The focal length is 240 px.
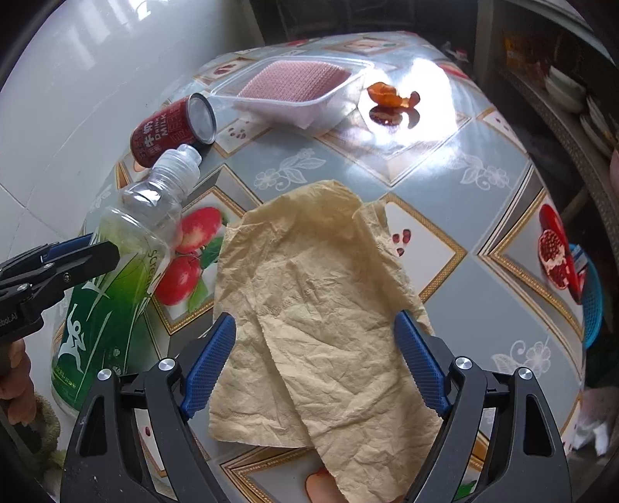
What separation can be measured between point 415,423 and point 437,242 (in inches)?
3.93

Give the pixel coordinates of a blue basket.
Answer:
[588, 298]

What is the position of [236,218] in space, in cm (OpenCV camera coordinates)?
(-5.7, -2.6, 16.2)

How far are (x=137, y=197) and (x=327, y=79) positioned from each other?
0.564ft

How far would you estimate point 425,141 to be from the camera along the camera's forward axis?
161 millimetres

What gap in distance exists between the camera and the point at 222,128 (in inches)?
8.94

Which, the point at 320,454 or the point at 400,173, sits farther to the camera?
the point at 400,173

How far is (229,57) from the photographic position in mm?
402

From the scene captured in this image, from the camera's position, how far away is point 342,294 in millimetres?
123

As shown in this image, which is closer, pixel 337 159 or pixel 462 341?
pixel 462 341

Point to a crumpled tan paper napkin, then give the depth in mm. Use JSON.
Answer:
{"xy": [317, 310], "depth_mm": 122}

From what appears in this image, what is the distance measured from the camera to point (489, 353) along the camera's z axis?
9.2 cm

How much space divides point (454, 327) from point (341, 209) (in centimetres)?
9.0

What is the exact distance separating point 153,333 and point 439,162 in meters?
0.24

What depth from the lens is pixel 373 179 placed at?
15.3cm

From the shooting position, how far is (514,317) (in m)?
0.10

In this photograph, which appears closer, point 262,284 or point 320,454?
point 320,454

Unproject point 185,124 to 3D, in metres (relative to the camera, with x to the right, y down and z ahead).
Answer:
(-0.122, -0.120, 0.171)

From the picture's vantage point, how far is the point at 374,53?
266mm
